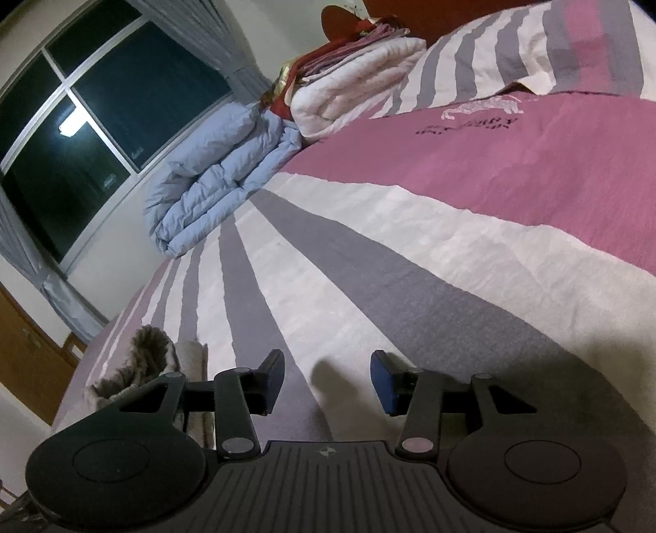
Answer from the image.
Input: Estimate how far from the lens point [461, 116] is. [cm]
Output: I'd say 34.9 cm.
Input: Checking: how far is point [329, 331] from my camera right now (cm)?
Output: Maybe 20.0 cm.
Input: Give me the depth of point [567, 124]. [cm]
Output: Estimated at 20.1 cm.
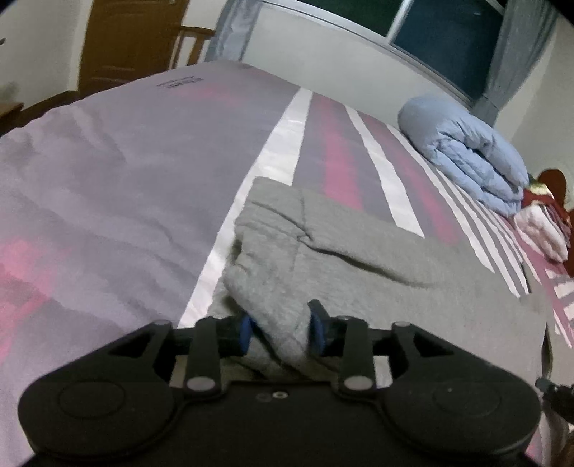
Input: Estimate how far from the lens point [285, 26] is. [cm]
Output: I'd say 116.1 cm.
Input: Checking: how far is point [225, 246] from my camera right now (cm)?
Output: Maybe 19.7 cm.
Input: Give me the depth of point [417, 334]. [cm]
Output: Estimated at 8.4 cm.
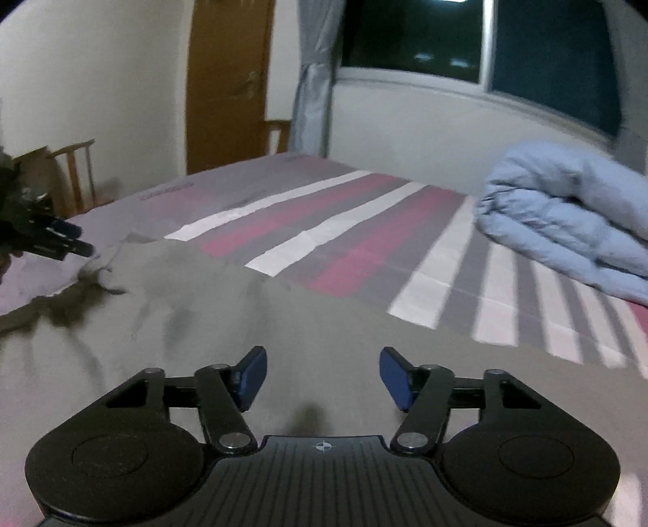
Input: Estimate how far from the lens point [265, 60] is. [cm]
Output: I'd say 141.4 cm.
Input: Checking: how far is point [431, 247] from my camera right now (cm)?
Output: Maybe 48.2 cm.
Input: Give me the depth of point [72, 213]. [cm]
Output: Estimated at 127.6 cm.
